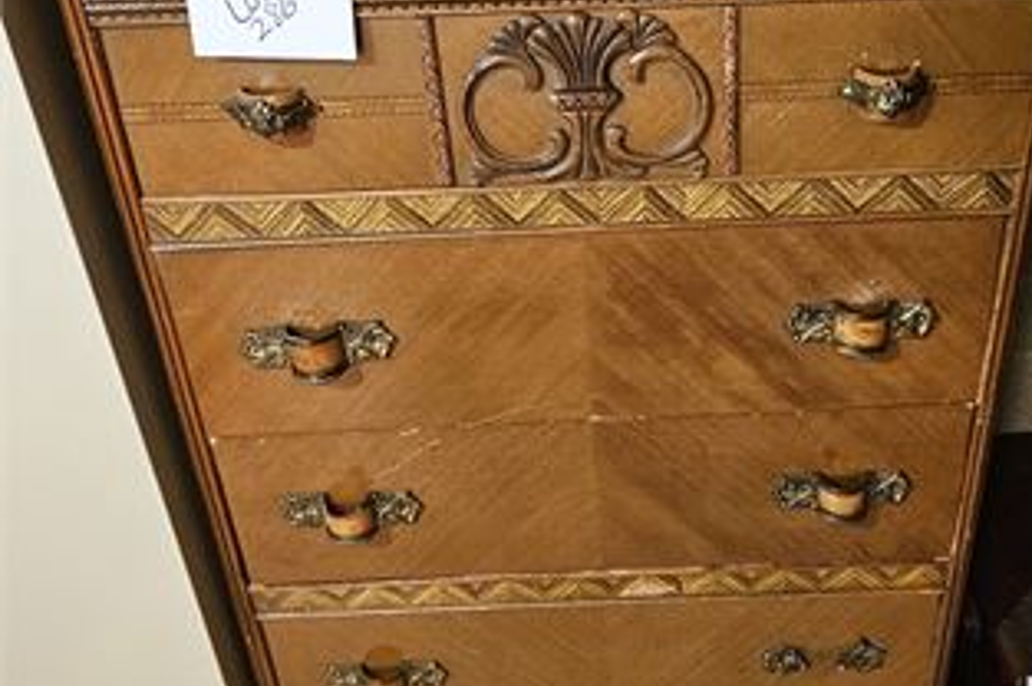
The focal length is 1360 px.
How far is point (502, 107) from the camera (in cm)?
116.1
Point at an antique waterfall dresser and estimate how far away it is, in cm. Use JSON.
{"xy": [585, 262], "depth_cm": 123.1}
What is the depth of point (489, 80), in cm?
114.8
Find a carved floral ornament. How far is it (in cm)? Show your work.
Position in the image: (588, 97)
Endpoints: (466, 93), (710, 100)
Apparent span = sqrt((710 - 466)^2 + (100 - 93)^2) = 244 px
Physical span ≈ 20.4 cm
Distance = focal length * physical span / apparent span = 1360 * 20.4 / 244 = 113.7 cm
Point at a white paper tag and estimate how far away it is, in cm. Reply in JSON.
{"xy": [268, 8], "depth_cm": 110.2}
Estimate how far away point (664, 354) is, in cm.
128.2
